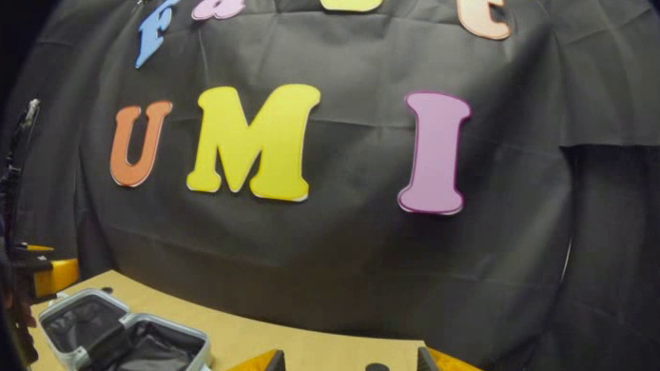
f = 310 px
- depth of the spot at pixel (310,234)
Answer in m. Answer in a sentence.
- In camera coordinates, the spot at pixel (310,234) has a depth of 0.774 metres.
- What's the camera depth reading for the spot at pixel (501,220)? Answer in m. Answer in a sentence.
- The distance from the camera to the spot at pixel (501,220) is 0.725 metres.
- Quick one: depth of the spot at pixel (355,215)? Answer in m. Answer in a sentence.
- The spot at pixel (355,215) lies at roughly 0.758 metres from the camera.
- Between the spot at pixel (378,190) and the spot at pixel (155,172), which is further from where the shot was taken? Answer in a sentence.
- Of the pair the spot at pixel (155,172) and the spot at pixel (378,190), the one farther out is the spot at pixel (155,172).
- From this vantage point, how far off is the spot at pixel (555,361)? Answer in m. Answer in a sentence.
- From where the picture was taken, the spot at pixel (555,361) is about 0.613 metres away.
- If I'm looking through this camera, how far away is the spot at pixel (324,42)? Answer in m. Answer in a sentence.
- The spot at pixel (324,42) is at a depth of 0.794 metres.
